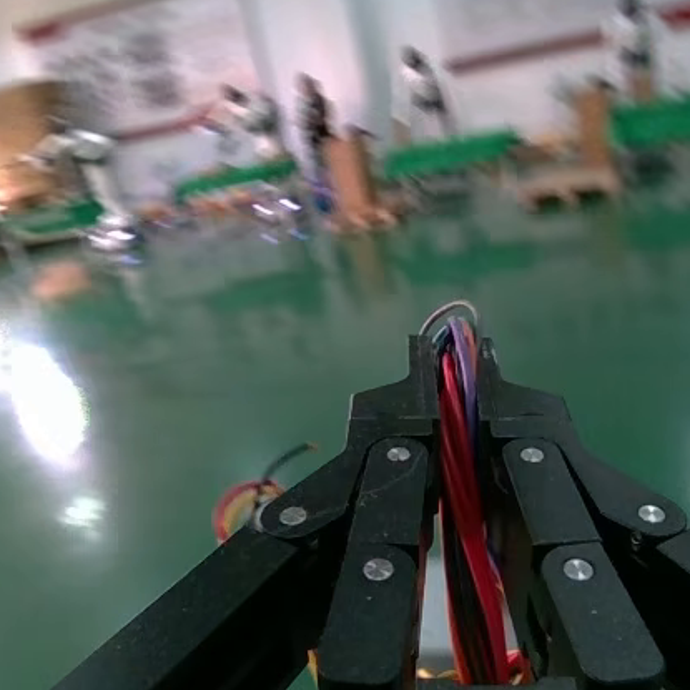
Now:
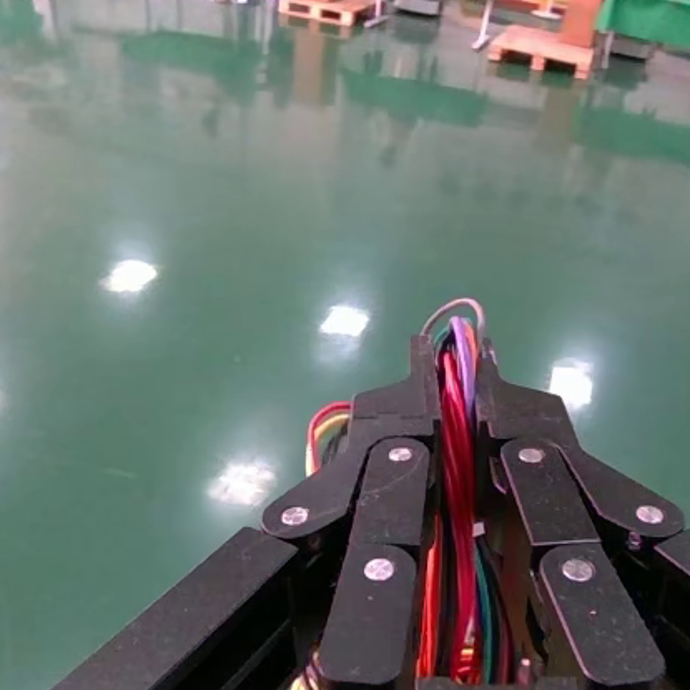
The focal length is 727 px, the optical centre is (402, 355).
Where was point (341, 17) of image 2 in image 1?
[385, 220]
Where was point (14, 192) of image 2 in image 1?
[145, 451]
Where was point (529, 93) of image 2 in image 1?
[570, 224]
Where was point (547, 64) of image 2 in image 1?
[577, 193]
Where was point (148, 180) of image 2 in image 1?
[253, 407]
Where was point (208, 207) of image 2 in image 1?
[309, 413]
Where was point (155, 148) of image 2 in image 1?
[253, 379]
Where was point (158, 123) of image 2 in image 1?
[251, 358]
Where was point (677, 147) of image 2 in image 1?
out of view
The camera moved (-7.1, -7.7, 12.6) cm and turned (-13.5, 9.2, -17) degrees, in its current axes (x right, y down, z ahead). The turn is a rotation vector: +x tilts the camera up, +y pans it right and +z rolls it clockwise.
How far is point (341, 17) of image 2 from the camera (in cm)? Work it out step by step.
Same point in image 1: (385, 220)
Lens distortion: small
Without the rotation = (385, 220) rotated by (13.5, -9.2, 17) degrees = (333, 13)
Parallax in x = 333 − 341 = -8 px, too small to triangulate
Depth by eye ≈ 616.8 cm
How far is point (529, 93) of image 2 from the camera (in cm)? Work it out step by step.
Same point in image 1: (570, 224)
Lens distortion: small
Without the rotation = (570, 224) rotated by (13.5, -9.2, 17) degrees = (516, 86)
Parallax in x = 516 − 529 = -13 px
Pixels from centre = 516 − 402 = 114 px
Depth = (focal length × move right − pixels from centre × move ahead) / parallax = (727 × (-7.1) − 114 × 12.6) / (-13) = (-5161.7 − 1436.4) / (-13) = -6598.1 / (-13) = 507.5 cm
